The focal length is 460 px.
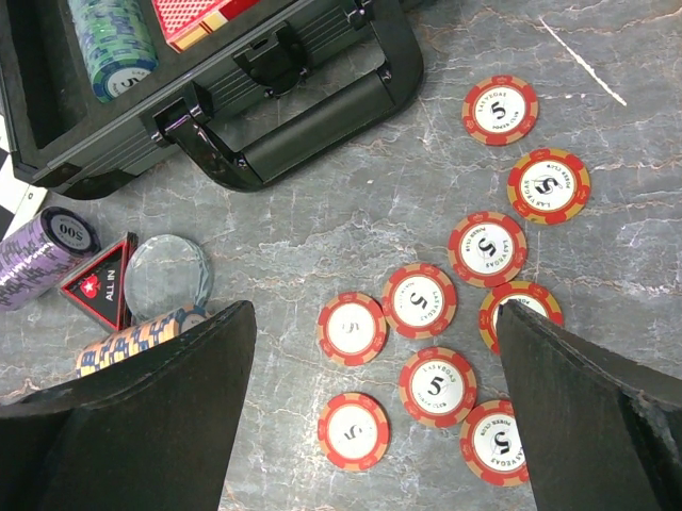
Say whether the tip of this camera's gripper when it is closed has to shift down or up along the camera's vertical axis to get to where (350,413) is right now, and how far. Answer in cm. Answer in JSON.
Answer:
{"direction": "down", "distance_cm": 6.7}

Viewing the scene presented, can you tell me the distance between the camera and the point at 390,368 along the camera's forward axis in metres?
0.24

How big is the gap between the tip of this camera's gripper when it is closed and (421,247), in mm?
105

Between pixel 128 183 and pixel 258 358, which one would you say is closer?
pixel 258 358

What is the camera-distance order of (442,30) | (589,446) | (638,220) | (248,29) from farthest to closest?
(442,30)
(248,29)
(638,220)
(589,446)

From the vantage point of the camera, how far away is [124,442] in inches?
2.99

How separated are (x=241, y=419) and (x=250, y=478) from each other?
32 millimetres

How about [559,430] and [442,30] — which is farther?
[442,30]

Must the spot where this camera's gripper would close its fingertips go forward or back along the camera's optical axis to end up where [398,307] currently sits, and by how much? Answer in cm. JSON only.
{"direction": "forward", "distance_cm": 9.5}

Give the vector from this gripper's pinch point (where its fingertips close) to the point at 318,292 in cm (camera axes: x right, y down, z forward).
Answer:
(-2.4, 0.4, 11.5)

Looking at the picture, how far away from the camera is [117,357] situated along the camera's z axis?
25.7 cm

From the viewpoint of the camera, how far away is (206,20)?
0.785 ft

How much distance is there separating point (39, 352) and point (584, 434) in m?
0.35

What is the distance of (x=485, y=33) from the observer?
0.829 feet

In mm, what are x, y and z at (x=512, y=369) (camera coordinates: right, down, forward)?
(50, 33, 130)

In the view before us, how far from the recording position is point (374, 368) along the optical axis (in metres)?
0.24

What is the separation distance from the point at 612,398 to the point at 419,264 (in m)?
0.17

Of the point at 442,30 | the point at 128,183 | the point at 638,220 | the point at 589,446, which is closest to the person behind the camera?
the point at 589,446

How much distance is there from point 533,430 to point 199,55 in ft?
0.76

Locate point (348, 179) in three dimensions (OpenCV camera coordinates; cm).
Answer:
(0.5, -4.4, 26.9)

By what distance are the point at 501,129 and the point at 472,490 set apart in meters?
0.18

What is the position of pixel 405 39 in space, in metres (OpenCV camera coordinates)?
(0.033, -0.111, 0.234)

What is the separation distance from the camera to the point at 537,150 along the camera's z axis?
0.759 ft

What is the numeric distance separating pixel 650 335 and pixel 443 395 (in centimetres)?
10.1

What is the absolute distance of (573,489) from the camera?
87 mm

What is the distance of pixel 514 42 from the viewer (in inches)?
9.69

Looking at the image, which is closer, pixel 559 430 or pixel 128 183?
pixel 559 430
